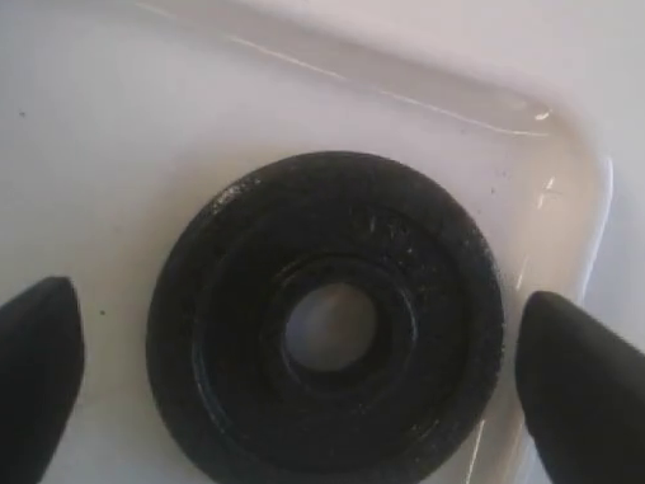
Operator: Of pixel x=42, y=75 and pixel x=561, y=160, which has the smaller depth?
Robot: Pixel x=42, y=75 is closest.
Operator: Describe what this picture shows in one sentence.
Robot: A round black disc with a hole in its centre lies in a glossy white tray, with dark gripper fingers at the left and right edges.
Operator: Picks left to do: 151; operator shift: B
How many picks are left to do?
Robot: There are 151 picks left to do.
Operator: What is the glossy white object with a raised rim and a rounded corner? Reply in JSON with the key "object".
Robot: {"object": "tray"}
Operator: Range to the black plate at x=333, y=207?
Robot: Roughly 6.2 inches from the viewpoint.
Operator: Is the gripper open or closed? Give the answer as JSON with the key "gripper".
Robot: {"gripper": "open"}
